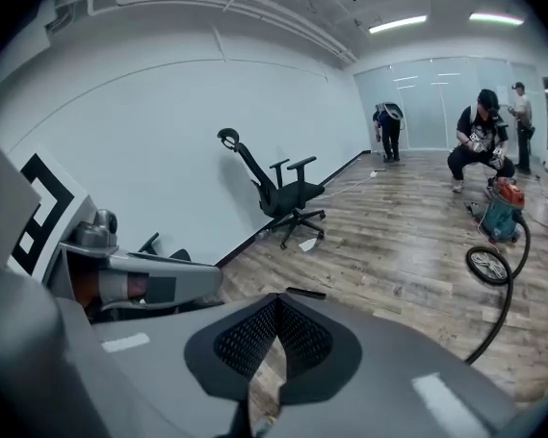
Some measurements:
Operator: Is the surface at (x=214, y=281) more in the foreground than the surface at (x=274, y=90)?
Robot: Yes
Operator: Looking at this photo, is the surface at (x=300, y=256) farther from the camera than the surface at (x=247, y=248)?
Robot: No
Operator: Which one's nearer, the surface at (x=378, y=167) or the surface at (x=202, y=128)? Reply in plain English.
Robot: Of the surface at (x=378, y=167) and the surface at (x=202, y=128), the camera is closer to the surface at (x=202, y=128).
Operator: Can you tell if the surface at (x=328, y=300) is more than 120 centimetres away from the camera?
Robot: No
Operator: What is the direct line distance between the surface at (x=202, y=128) and the surface at (x=300, y=256), in cm? Reply in plain English.
Robot: The estimated distance from the surface at (x=300, y=256) to the surface at (x=202, y=128) is 153 centimetres.
